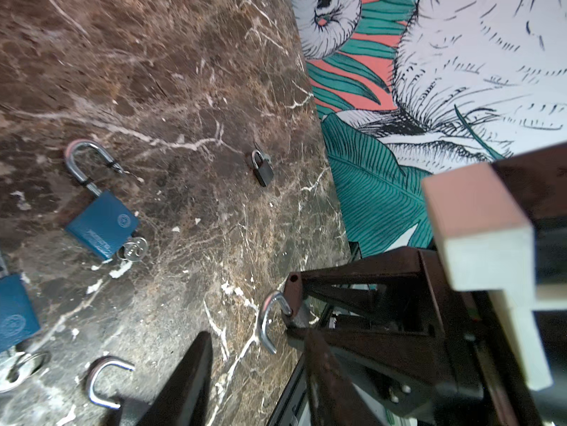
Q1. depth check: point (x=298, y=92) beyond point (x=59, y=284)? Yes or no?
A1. Yes.

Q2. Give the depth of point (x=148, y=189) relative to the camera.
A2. Roughly 0.205 metres.

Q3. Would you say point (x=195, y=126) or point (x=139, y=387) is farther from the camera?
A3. Point (x=195, y=126) is farther.

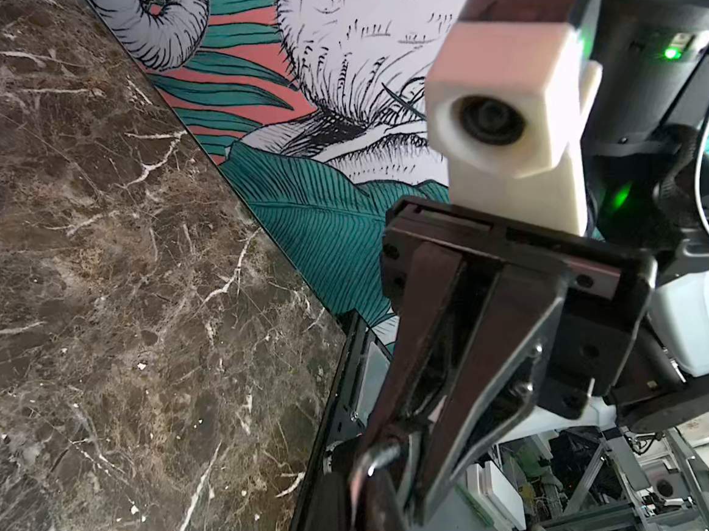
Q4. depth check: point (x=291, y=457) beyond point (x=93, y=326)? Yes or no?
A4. Yes.

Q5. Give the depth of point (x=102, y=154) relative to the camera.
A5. Roughly 0.471 metres.

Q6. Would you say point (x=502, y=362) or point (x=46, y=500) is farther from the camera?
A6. Point (x=46, y=500) is farther.

